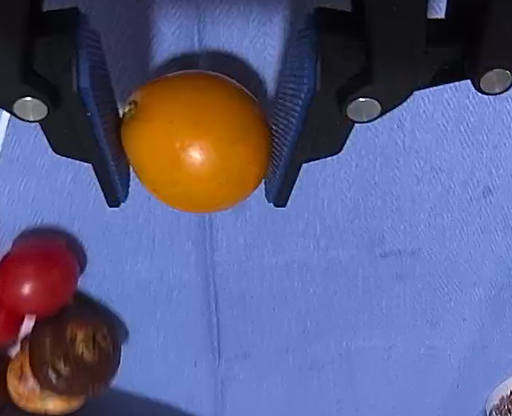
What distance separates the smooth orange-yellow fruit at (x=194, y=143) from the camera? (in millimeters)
The camera sees the smooth orange-yellow fruit at (x=194, y=143) at a depth of 100mm.
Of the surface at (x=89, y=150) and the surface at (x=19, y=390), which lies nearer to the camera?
Looking at the surface at (x=89, y=150) and the surface at (x=19, y=390), what sits nearer the lens is the surface at (x=89, y=150).
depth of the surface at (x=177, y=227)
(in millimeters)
From the viewpoint of this photo, the surface at (x=177, y=227) is 167mm away.
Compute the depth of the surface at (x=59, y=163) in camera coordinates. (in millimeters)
The camera sees the surface at (x=59, y=163) at a depth of 150mm.
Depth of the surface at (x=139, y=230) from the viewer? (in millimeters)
From where the picture was taken, the surface at (x=139, y=230) is about 167mm away.
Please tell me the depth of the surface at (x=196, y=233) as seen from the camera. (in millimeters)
Looking through the camera, the surface at (x=196, y=233) is about 170mm away.
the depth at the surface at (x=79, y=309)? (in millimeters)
The surface at (x=79, y=309) has a depth from the camera of 172mm.
